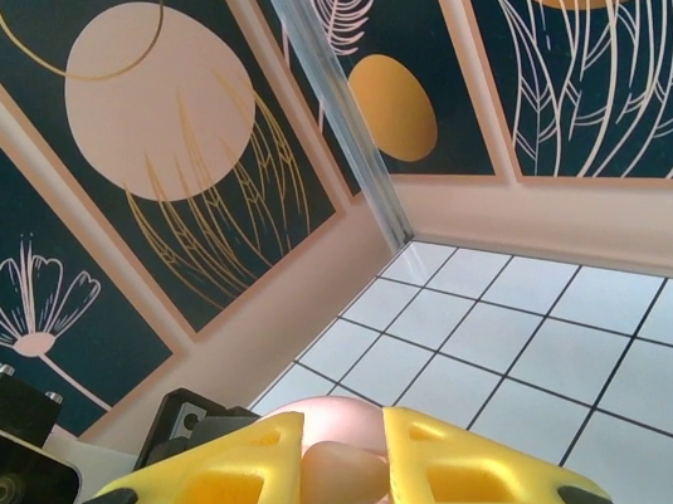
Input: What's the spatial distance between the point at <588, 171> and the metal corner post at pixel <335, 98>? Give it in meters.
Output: about 0.398m
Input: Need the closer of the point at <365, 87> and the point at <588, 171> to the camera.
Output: the point at <588, 171>
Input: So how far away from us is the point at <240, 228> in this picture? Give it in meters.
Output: about 0.752m
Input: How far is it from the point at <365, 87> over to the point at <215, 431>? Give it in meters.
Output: about 0.701m
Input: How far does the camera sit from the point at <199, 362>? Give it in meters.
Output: about 0.730m
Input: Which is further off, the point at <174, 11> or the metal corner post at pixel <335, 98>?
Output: the metal corner post at pixel <335, 98>
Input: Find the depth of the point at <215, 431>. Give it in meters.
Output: about 0.151m
